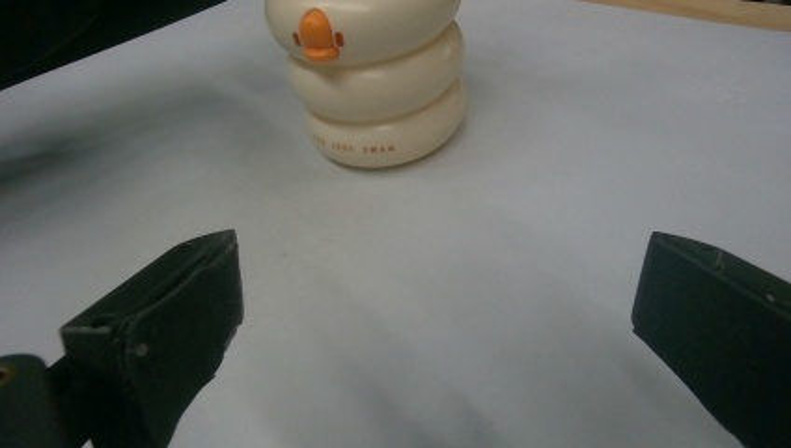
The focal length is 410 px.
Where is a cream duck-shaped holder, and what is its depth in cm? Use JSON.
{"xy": [374, 51], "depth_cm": 18.4}
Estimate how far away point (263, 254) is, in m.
0.213
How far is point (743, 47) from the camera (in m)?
0.273
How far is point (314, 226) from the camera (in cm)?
22.1
